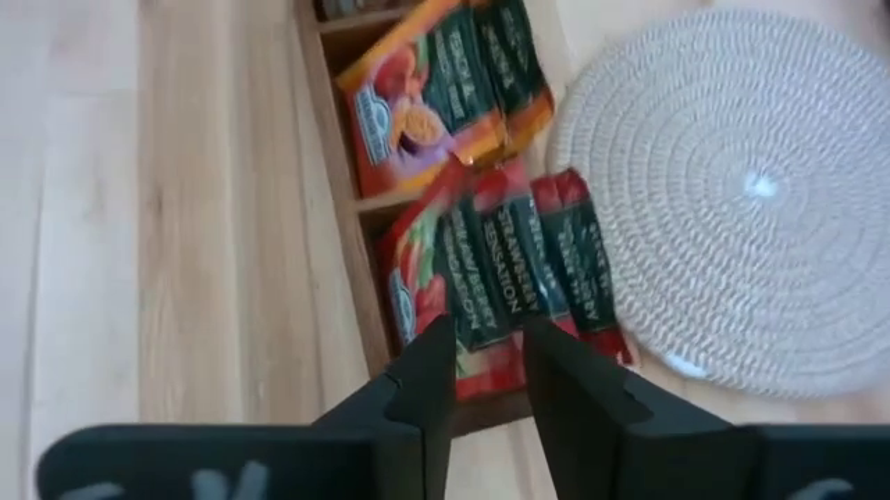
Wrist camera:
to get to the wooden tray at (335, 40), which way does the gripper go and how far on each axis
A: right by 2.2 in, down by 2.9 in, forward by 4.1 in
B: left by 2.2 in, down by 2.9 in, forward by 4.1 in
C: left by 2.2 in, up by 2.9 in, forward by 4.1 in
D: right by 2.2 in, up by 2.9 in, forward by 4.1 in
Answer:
C
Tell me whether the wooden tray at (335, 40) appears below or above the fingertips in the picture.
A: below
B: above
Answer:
B
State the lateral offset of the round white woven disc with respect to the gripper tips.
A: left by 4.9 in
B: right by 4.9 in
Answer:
B
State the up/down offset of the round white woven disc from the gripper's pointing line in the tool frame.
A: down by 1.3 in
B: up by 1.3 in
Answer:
B
